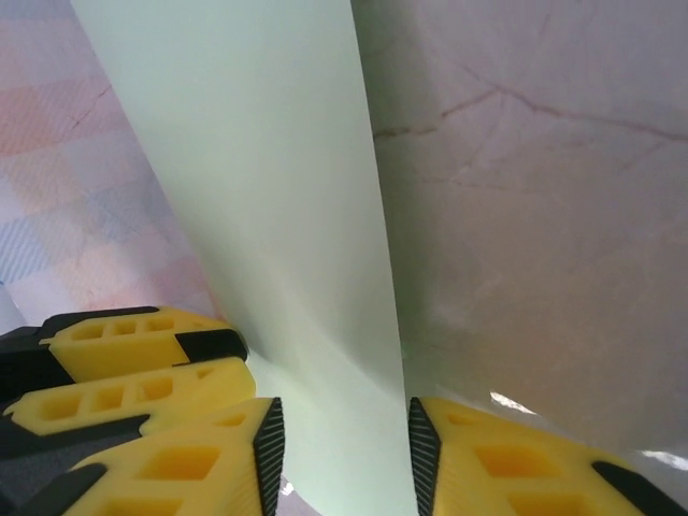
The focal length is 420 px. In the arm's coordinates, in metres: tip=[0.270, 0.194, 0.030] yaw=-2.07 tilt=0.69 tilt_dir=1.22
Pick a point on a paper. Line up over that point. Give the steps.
Paper: pixel (242, 96)
Going straight down, the gripper lands at: (393, 368)
Offset right in the image ≈ -0.044 m
Offset up in the image ≈ 0.059 m
Image right, in the arm's axes = (cos(yaw), sin(yaw)) = (cos(-2.07), sin(-2.07)) = (-0.479, -0.878)
Image up, in the arm's axes = (-sin(yaw), cos(yaw)) = (0.878, -0.479)
Move = offset right × image right + offset up × image up = -0.044 × (-0.479, -0.878) + 0.059 × (0.878, -0.479) = (0.073, 0.010) m
Target = tip + move = (0.270, 0.194) + (0.073, 0.010) = (0.343, 0.204) m
Length of the move = √(0.073² + 0.010²) = 0.074 m
Already lined up (within 0.02 m)? 0.074 ≥ 0.02, so no
